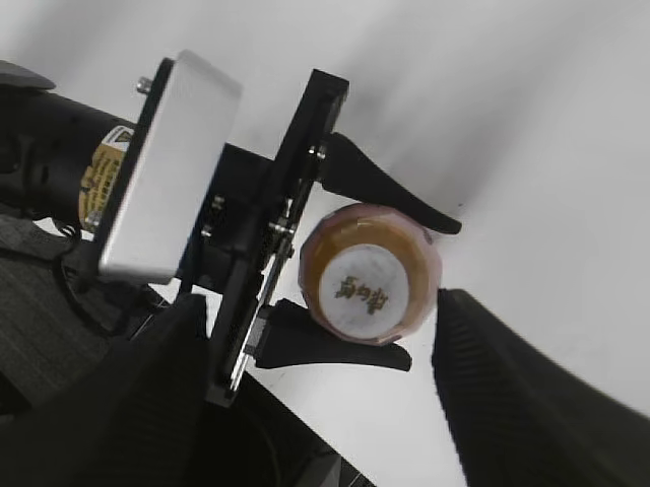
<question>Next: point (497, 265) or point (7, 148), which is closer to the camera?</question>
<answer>point (7, 148)</answer>
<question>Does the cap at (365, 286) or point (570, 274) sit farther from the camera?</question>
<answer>point (570, 274)</answer>
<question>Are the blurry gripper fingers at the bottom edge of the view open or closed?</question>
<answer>They are open, with a wide gap between them.</answer>
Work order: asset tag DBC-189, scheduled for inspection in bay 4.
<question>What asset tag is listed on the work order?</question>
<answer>DBC-189</answer>
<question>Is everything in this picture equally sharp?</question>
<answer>No, the dark shapes at the bottom edge are blurry, while the round object and the black jaws near it look sharper.</answer>
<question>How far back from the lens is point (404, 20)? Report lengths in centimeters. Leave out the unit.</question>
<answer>36.5</answer>
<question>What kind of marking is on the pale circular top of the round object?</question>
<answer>Writing</answer>
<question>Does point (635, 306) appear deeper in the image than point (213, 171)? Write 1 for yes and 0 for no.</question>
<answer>1</answer>
